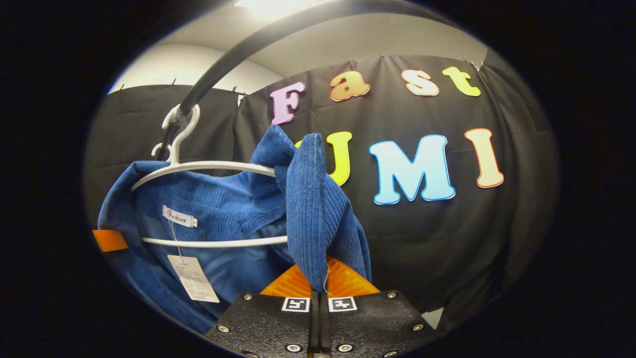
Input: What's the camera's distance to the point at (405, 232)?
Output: It's roughly 57.2 cm from the lens.
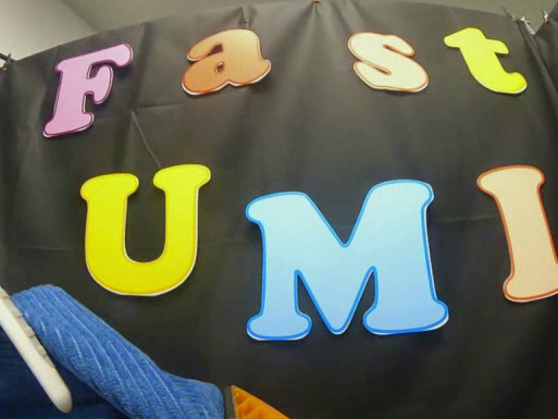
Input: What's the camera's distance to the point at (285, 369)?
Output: It's roughly 54.1 cm from the lens.
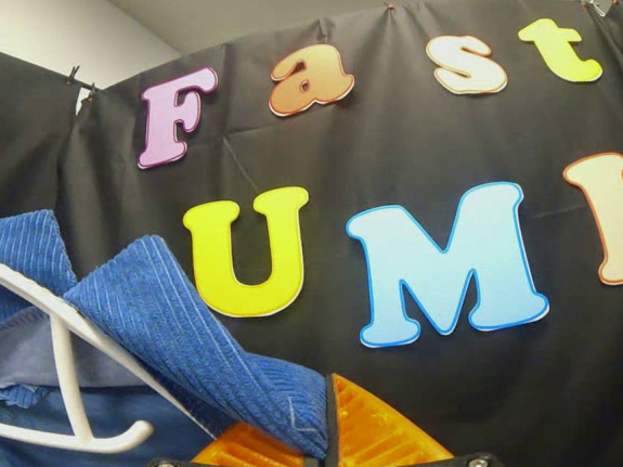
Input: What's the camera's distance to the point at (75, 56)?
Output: It's roughly 134.3 cm from the lens.
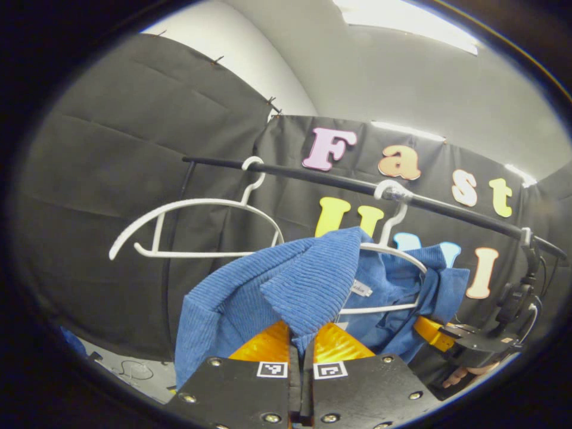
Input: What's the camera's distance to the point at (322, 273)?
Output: It's roughly 13.3 cm from the lens.
